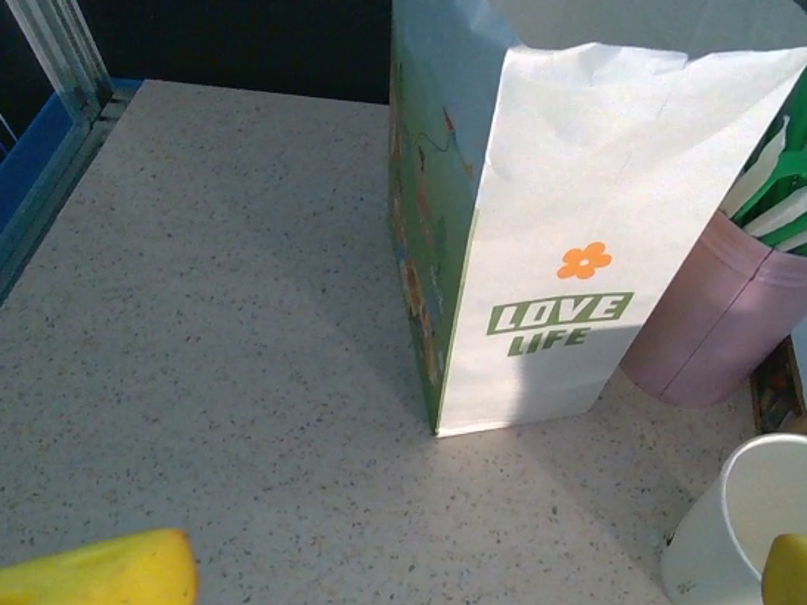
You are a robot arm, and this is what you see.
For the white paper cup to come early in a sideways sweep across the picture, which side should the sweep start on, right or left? right
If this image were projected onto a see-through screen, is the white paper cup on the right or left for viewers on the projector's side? right
